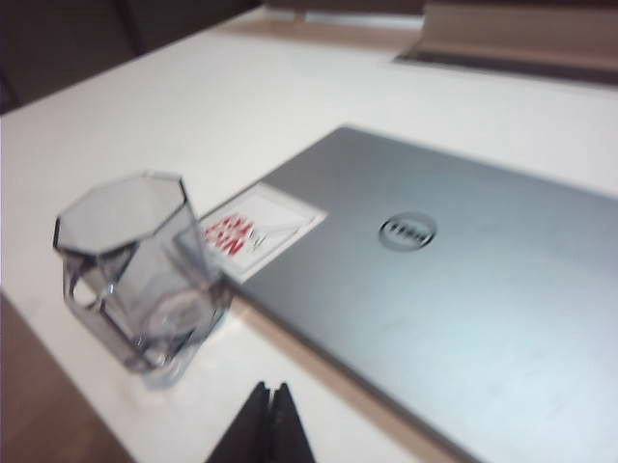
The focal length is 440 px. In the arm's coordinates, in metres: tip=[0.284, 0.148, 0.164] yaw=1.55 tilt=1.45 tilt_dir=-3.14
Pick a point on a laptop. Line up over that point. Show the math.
Laptop: pixel (454, 300)
Going straight down, the gripper lands: below the image
Offset right in the image ≈ 0.075 m
Offset up in the image ≈ 0.136 m
Image right, in the arm's axes = (cos(yaw), sin(yaw)) = (cos(1.55), sin(1.55)) = (0.021, 1.000)
Image up, in the arm's axes = (-sin(yaw), cos(yaw)) = (-1.000, 0.021)
Move = offset right * image right + offset up * image up = 0.075 * (0.021, 1.000) + 0.136 * (-1.000, 0.021) = (-0.134, 0.078) m
Goal = tip + move = (0.284, 0.148) + (-0.134, 0.078) = (0.150, 0.226) m
Length of the move = sqrt((-0.134)^2 + 0.078^2) = 0.155 m
Lined up before moving (within 0.02 m)? 0.155 >= 0.02, so no
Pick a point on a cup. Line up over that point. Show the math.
Cup: pixel (136, 275)
Going straight down, the gripper lands: below the image
Offset right in the image ≈ -0.102 m
Offset up in the image ≈ 0.120 m
Image right, in the arm's axes = (cos(yaw), sin(yaw)) = (cos(1.55), sin(1.55)) = (0.021, 1.000)
Image up, in the arm's axes = (-sin(yaw), cos(yaw)) = (-1.000, 0.021)
Move = offset right * image right + offset up * image up = -0.102 * (0.021, 1.000) + 0.120 * (-1.000, 0.021) = (-0.122, -0.099) m
Goal = tip + move = (0.284, 0.148) + (-0.122, -0.099) = (0.162, 0.049) m
Length of the move = sqrt((-0.122)^2 + (-0.099)^2) = 0.157 m
Lined up before moving (within 0.02 m)? 0.157 >= 0.02, so no
